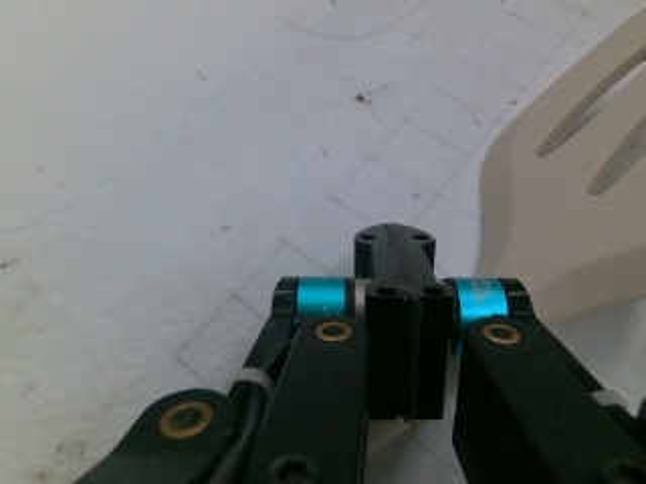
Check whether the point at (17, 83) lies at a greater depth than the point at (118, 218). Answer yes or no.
yes
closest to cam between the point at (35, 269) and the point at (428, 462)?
It's the point at (428, 462).
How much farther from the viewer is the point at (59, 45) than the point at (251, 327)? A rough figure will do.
Close to 6 cm.
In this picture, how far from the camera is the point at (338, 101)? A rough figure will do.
Estimated at 15 cm.
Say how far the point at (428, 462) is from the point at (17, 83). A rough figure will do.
About 17 cm apart.
